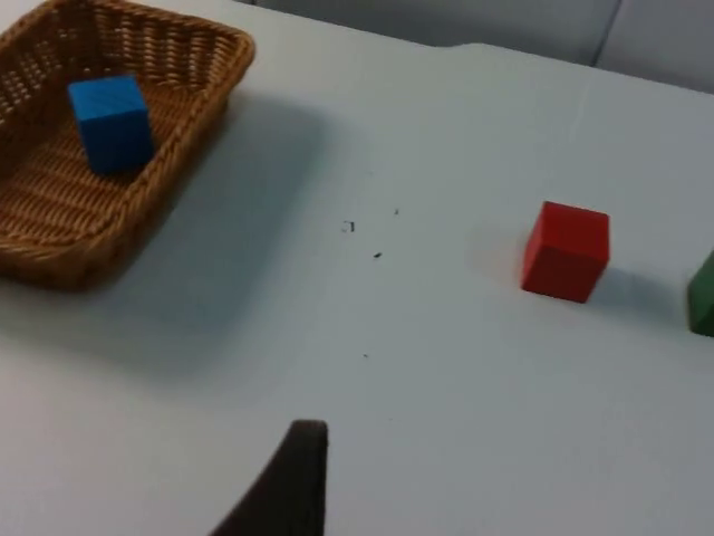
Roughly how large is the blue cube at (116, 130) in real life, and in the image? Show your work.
Actual size ≈ 7.0 cm
Endpoints: (102, 80), (127, 170)
Size in pixels = √((127 − 102)² + (170 − 80)²) = 93 px
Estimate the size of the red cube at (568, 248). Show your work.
Actual size ≈ 6.7 cm
Endpoints: (558, 298), (577, 208)
Size in pixels = √((577 − 558)² + (298 − 208)²) = 92 px
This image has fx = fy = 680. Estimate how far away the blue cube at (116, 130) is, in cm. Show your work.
Distance = focal length × actual size / size in pixels = 680 × 7.0 / 93 = 51.2 cm
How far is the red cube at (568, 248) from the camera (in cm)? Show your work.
Distance = focal length × actual size / size in pixels = 680 × 6.7 / 92 = 49.5 cm
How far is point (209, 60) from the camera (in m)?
0.612
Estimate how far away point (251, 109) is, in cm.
63.5
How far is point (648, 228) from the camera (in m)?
0.575
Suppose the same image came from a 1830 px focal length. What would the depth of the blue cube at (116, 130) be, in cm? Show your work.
Distance = focal length × actual size / size in pixels = 1830 × 7.0 / 93 = 137.7 cm
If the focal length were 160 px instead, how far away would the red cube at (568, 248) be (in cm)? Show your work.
Distance = focal length × actual size / size in pixels = 160 × 6.7 / 92 = 11.7 cm
